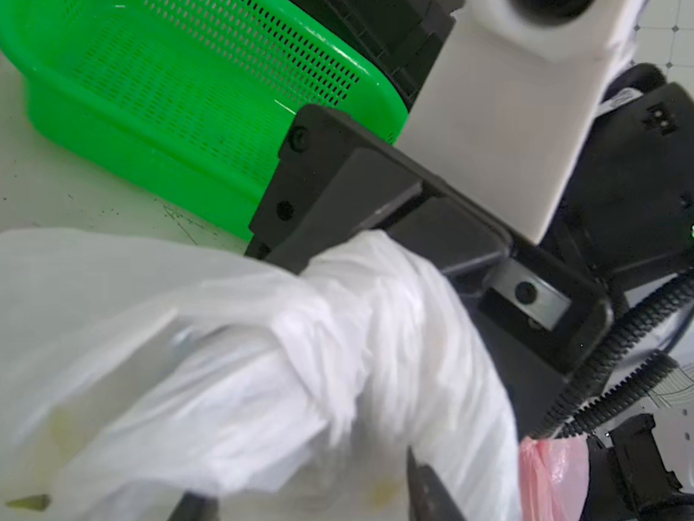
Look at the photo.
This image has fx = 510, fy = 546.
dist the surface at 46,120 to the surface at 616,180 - 38.4 cm
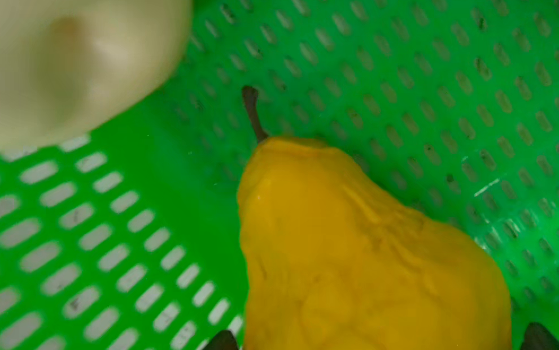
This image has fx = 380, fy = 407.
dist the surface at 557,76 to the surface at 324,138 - 7.5 cm
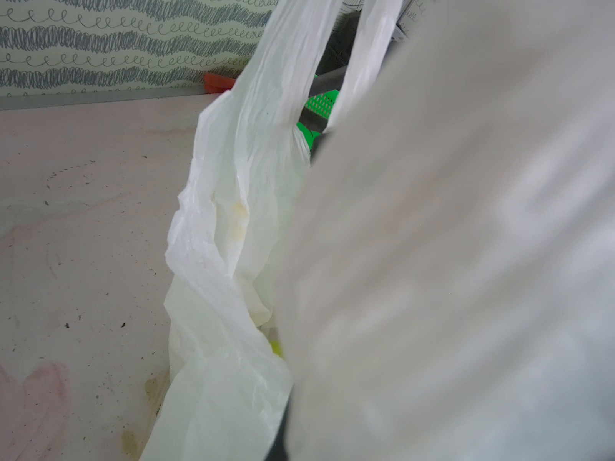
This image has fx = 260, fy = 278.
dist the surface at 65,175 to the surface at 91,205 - 5.0 cm
